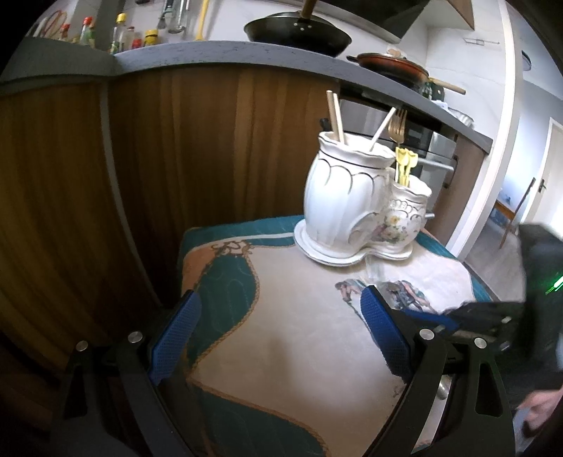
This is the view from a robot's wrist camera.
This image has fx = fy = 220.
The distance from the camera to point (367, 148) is 23.0 centimetres.
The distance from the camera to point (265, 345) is 17.5 centimetres.
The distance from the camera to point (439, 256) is 30.9 centimetres.
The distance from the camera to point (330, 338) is 18.9 centimetres.
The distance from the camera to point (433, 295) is 23.9 centimetres.
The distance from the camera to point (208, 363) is 15.1 centimetres.
